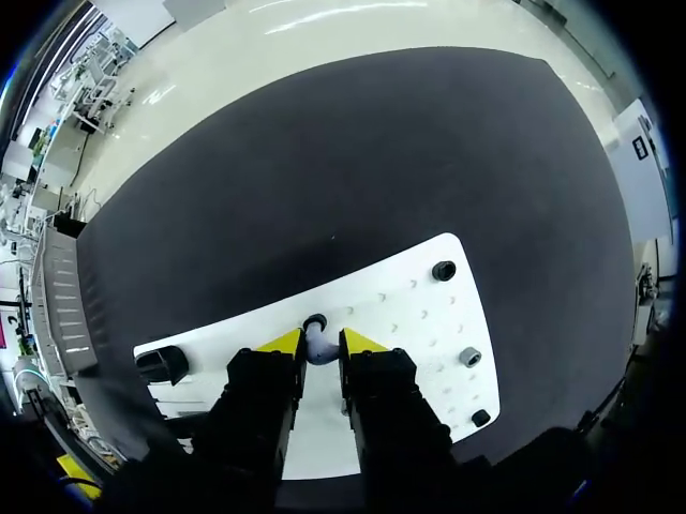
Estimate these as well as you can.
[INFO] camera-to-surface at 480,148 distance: 13.6 cm.
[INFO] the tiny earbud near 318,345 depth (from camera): 10.0 cm.
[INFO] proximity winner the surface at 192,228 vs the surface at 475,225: The surface at 475,225.
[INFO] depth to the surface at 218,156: 16.1 cm.
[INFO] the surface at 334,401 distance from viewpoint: 12.3 cm.
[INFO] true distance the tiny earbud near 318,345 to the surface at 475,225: 12.4 cm.
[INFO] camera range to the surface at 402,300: 12.5 cm.
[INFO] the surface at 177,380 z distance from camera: 11.4 cm.
